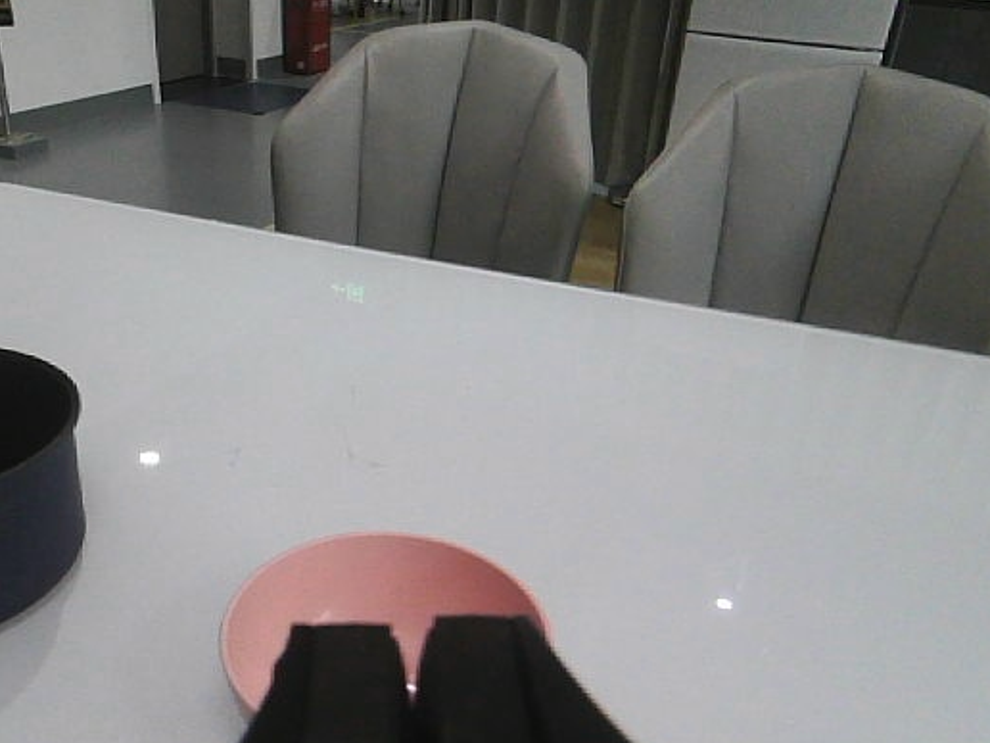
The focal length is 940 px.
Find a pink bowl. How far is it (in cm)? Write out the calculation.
Position in the image: (375, 594)
Opposite edges: (221, 635), (522, 587)
Size in the image = √((522 − 221)² + (635 − 587)²) = 305 px
Real size ≈ 13.1 cm
Distance from the camera = focal length × real size / size in the image = 940 × 13.1 / 305 = 40.4 cm
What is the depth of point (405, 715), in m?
0.092
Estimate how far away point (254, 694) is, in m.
0.393
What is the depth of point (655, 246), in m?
1.183
